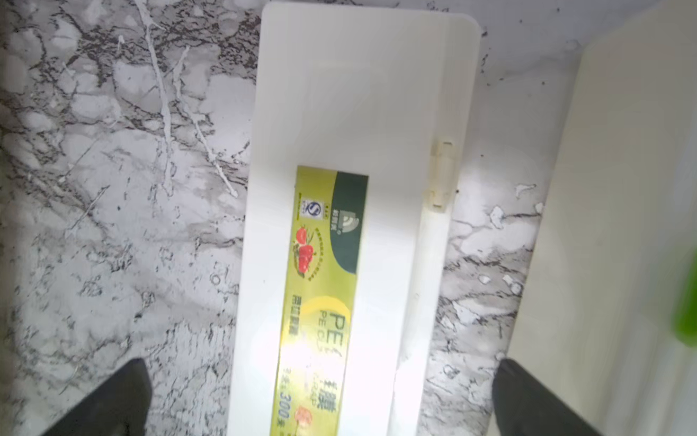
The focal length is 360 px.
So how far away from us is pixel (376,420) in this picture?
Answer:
15.2 centimetres
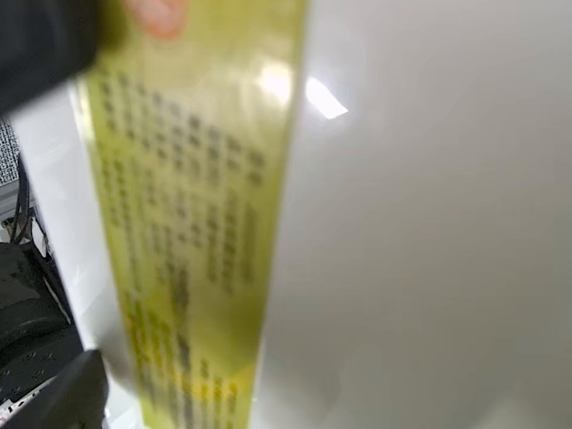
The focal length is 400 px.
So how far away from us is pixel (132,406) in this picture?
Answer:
10.9 centimetres
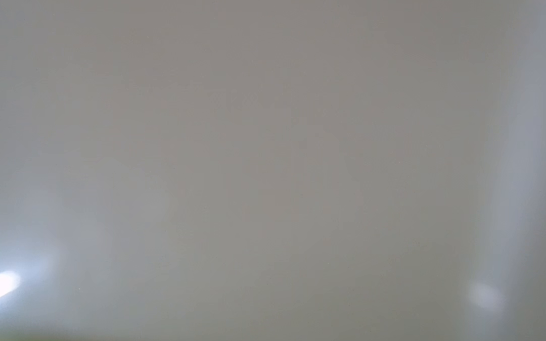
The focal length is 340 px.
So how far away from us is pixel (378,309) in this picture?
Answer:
16.5 centimetres
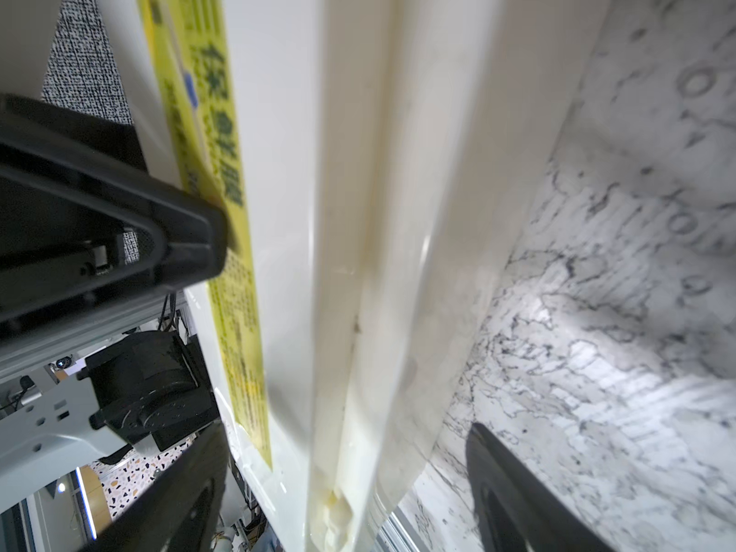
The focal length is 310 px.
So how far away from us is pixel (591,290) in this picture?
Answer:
10.2 centimetres
